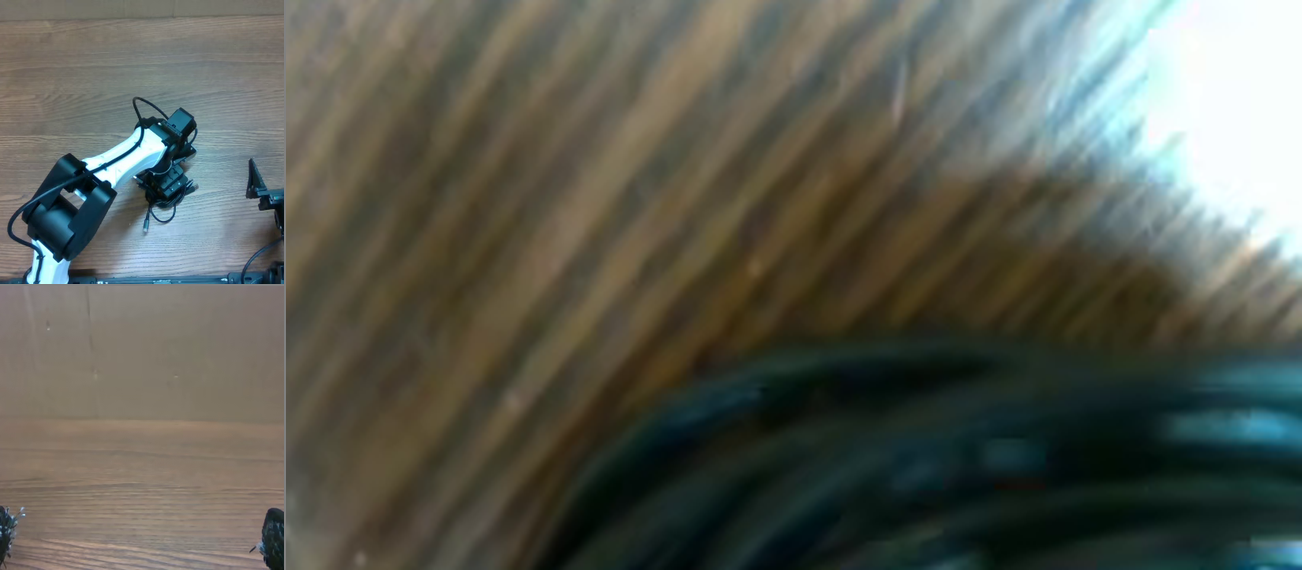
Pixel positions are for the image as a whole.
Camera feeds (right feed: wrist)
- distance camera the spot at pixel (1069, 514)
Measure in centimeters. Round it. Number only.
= 8
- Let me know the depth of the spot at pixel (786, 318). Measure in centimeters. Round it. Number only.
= 8
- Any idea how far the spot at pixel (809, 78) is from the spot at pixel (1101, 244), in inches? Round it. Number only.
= 1
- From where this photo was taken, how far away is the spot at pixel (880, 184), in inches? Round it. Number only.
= 3
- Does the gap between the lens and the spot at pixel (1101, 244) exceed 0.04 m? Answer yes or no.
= yes
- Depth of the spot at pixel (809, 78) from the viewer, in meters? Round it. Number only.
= 0.08
